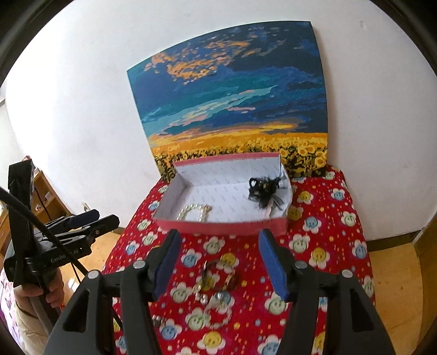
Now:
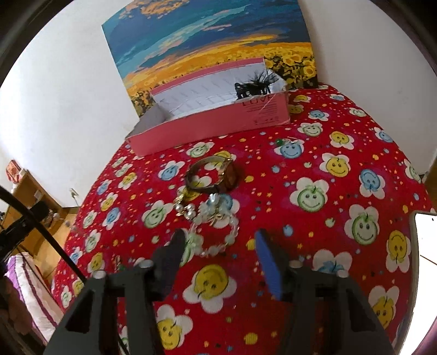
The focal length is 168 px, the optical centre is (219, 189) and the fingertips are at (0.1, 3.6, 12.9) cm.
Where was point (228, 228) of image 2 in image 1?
[225, 315]
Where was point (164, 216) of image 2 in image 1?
[186, 296]
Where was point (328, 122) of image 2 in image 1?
[316, 235]
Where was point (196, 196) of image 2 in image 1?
[208, 288]
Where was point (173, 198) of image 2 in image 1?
[193, 285]
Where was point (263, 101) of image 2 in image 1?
[267, 222]
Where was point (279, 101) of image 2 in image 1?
[279, 222]
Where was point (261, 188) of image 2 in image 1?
[249, 292]
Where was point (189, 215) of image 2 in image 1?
[203, 302]
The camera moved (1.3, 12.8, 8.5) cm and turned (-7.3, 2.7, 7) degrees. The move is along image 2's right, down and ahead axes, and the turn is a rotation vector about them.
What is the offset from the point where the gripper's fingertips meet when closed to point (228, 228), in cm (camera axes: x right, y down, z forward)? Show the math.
Same point in image 1: (225, 315)
Lens distortion: too large to triangulate
Depth ≈ 14.1 cm
Right of the camera = (x - centre x) × depth / focal length = (228 - 219) × 14.1 / 168 = 0.8 cm
Down from the camera = (y - centre y) × depth / focal length = (228 - 189) × 14.1 / 168 = 3.3 cm
From the fingertips = (right, down, depth) - fingertips = (0.8, 3.3, 14.1) - (0.1, 3.6, 12.9) = (0.7, -0.3, 1.2) cm
Between the fingers? maybe
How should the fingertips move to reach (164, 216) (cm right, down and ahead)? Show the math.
Same point in image 1: (186, 296)
Lens distortion: too large to triangulate
Depth ≈ 17.4 cm
Right of the camera ≈ -6.0 cm
Down from the camera ≈ 2.9 cm
From the fingertips = (right, down, depth) - fingertips = (-6.0, 2.9, 17.4) - (0.1, 3.6, 12.9) = (-6.1, -0.7, 4.5) cm
Between the fingers? no
